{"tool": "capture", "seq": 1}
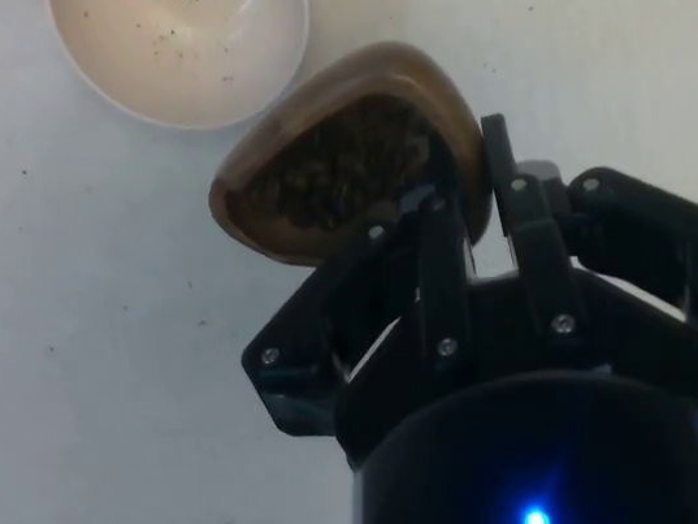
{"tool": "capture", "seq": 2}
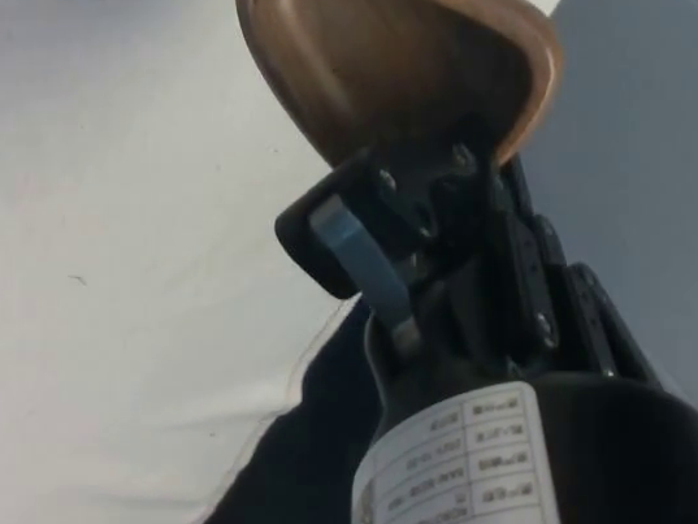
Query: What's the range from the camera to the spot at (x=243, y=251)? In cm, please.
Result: 49.1 cm
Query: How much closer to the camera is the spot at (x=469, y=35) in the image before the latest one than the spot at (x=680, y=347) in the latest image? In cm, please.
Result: 70.0 cm
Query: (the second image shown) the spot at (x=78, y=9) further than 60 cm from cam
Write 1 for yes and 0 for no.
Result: 0
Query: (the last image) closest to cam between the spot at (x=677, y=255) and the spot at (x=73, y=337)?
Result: the spot at (x=73, y=337)
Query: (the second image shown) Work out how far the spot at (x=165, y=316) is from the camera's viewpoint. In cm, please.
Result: 49.9 cm
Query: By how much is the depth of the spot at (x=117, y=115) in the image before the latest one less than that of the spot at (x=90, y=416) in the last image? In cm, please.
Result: 9.1 cm
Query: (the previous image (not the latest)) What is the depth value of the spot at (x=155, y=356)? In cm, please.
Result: 56.4 cm
